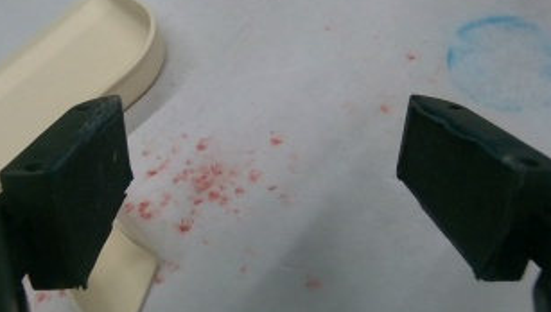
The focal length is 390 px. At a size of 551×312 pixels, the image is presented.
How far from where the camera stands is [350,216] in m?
0.143

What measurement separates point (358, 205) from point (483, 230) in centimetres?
6.6

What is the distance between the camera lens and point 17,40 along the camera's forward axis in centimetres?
23.1

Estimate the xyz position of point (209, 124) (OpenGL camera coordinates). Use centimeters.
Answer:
(-3.0, 1.4, -17.3)

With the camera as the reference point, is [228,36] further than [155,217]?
Yes

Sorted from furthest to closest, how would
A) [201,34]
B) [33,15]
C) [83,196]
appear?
[33,15]
[201,34]
[83,196]

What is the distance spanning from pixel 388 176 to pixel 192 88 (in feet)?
0.321

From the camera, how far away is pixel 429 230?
136 mm

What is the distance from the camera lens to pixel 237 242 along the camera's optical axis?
0.476 ft

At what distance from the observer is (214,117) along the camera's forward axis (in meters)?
0.174

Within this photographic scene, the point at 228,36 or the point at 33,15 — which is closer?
the point at 228,36

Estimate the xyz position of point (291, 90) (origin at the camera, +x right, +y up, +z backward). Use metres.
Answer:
(0.007, 0.029, -0.174)

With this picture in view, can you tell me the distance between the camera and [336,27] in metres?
0.187

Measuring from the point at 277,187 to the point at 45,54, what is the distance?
0.165 metres

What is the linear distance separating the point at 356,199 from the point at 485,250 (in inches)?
2.63

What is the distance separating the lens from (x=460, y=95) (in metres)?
0.159

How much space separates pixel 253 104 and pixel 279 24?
0.050m

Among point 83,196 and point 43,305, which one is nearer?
point 83,196

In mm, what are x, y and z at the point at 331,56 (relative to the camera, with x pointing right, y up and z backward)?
(25, 46, -180)

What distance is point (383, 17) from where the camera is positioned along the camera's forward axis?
7.30 inches

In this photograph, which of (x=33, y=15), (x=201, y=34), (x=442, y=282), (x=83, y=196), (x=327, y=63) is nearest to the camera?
(x=83, y=196)

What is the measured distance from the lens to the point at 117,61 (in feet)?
0.661

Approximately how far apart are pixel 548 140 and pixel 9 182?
0.164 m
